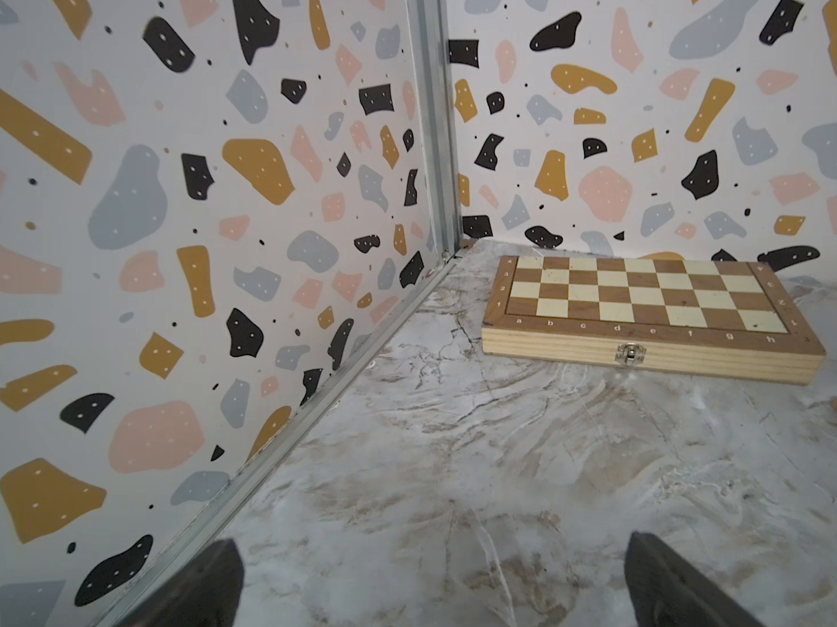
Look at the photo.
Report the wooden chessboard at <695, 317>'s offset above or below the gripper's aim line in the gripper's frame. down by 0.034 m
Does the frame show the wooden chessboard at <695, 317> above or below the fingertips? above
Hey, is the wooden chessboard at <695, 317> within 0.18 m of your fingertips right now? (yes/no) no
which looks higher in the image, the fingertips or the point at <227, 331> the point at <227, 331>
